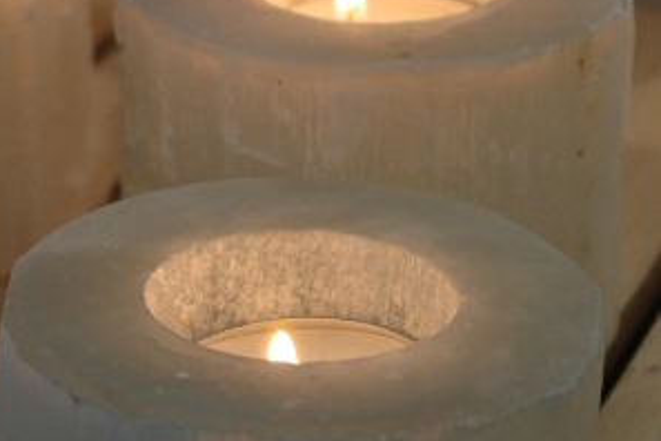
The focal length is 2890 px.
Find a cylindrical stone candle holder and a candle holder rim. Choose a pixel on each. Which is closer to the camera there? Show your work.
Cylindrical stone candle holder: pixel (401, 74), depth: about 46.8 cm
Candle holder rim: pixel (314, 388), depth: about 39.3 cm
Depths: 39.3 < 46.8
Closer: candle holder rim
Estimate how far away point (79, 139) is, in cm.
55.8
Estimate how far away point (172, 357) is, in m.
0.401
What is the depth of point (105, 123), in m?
0.601
